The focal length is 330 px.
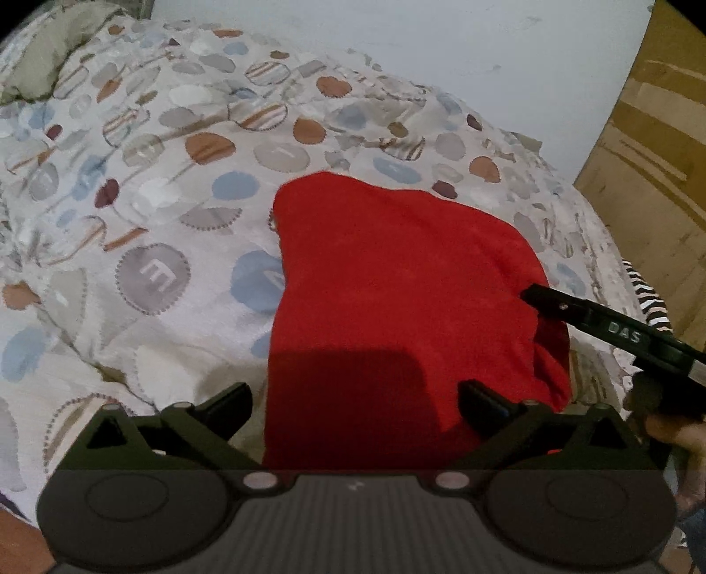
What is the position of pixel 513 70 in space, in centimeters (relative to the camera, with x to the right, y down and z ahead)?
(67.3, -101.7, 101.9)

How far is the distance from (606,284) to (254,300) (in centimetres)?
55.6

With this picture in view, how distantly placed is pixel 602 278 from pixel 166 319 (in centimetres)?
62.3

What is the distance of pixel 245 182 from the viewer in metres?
0.313

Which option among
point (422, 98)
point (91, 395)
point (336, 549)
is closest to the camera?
point (336, 549)

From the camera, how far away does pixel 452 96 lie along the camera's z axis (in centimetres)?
58.3

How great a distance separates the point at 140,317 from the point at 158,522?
0.615 ft

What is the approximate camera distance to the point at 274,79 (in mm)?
452

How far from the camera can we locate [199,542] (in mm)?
37

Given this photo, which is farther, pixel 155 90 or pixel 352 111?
pixel 352 111

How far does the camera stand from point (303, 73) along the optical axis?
458 millimetres

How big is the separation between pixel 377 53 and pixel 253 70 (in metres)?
0.927

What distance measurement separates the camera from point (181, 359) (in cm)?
18.1

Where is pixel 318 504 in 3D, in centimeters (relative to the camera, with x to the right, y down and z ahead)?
(-0.7, 3.5, 5.1)

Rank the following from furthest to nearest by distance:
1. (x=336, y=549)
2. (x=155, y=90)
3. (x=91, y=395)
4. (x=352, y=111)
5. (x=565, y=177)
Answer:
(x=565, y=177) → (x=352, y=111) → (x=155, y=90) → (x=91, y=395) → (x=336, y=549)

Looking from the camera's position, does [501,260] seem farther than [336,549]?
Yes

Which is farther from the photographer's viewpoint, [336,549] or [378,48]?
[378,48]

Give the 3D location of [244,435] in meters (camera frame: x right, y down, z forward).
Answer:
(-0.062, 0.071, 0.163)

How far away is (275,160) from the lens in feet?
1.149

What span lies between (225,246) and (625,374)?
463 mm

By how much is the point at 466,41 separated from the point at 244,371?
58.39 inches

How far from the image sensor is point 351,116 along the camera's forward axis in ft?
1.491

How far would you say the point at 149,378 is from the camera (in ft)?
0.555
